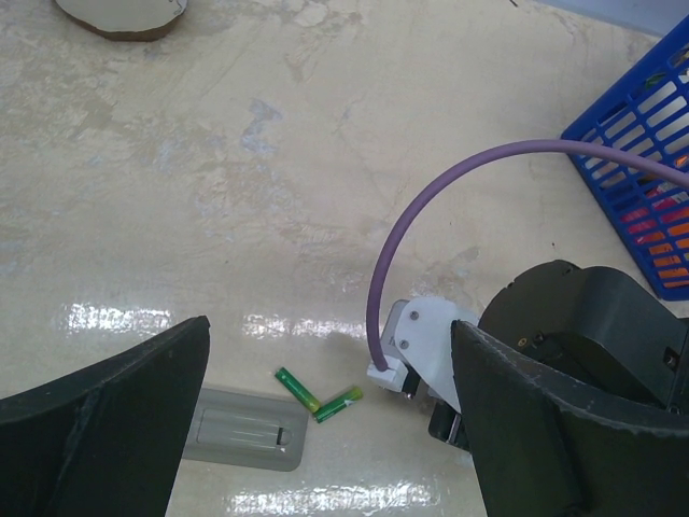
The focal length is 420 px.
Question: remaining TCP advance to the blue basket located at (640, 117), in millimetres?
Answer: 290mm

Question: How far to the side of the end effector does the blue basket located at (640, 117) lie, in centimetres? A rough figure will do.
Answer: 29cm to the right

